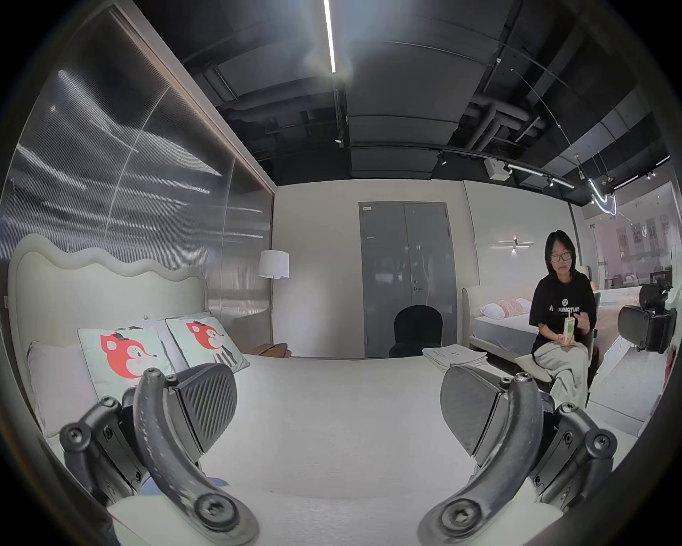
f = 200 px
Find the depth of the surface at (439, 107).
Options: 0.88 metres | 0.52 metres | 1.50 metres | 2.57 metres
1.50 metres
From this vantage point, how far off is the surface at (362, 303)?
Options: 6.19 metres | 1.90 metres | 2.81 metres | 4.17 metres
2.81 metres
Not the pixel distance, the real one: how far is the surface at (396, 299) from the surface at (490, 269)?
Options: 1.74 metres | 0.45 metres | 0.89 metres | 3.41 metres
1.74 metres
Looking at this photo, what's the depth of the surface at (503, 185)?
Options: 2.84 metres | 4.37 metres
2.84 metres
